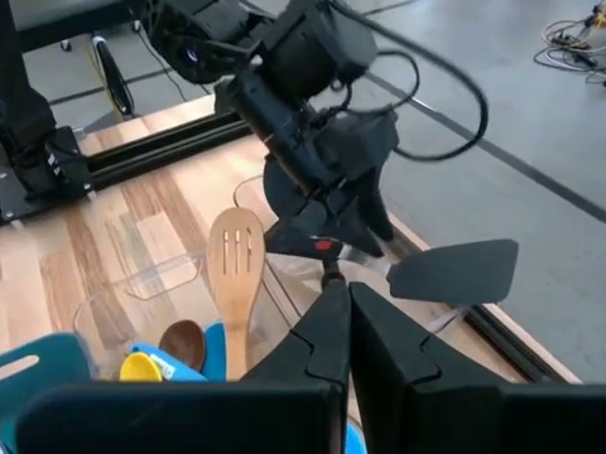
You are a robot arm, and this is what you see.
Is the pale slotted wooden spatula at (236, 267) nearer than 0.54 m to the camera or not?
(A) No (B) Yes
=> (B) Yes
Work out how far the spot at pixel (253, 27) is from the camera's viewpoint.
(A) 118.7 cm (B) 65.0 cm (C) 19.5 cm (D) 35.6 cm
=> (D) 35.6 cm
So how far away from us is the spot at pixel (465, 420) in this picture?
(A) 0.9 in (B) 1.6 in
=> (B) 1.6 in
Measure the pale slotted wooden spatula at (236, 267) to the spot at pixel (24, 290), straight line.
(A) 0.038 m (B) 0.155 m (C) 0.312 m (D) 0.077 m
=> (C) 0.312 m
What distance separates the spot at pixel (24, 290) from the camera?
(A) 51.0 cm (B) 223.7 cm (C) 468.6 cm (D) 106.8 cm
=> (A) 51.0 cm
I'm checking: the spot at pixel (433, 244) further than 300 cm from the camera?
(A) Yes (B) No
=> (B) No
